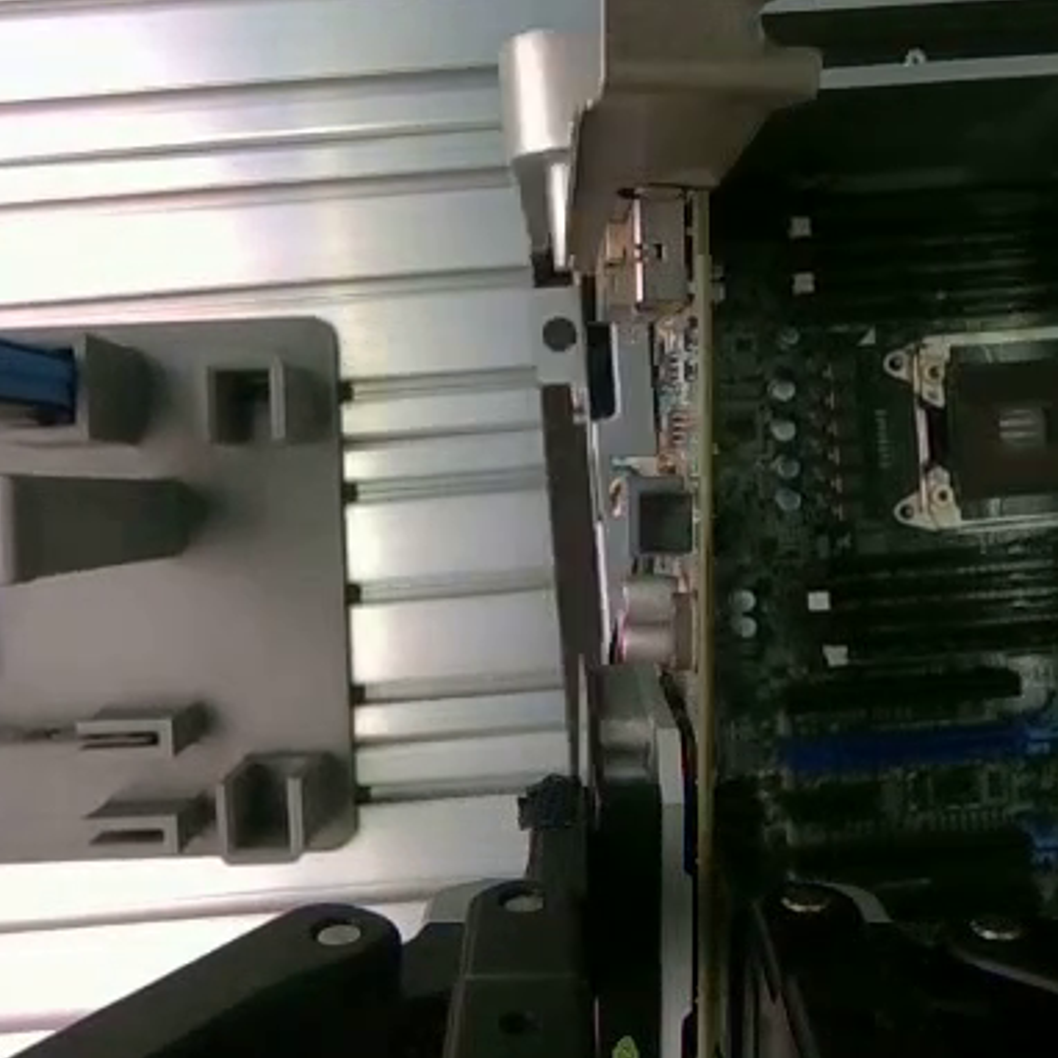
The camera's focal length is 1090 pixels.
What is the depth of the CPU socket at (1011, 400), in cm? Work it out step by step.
True size: about 7.1 cm
Edges: (1006, 330), (1020, 518)
Apparent size = sqrt((1020 - 1006)^2 + (518 - 330)^2) = 189 px
Distance from the camera = focal length * true size / apparent size = 1090 * 7.1 / 189 = 40.9 cm
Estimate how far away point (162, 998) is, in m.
0.088
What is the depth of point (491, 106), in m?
0.427
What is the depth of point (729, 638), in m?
0.412
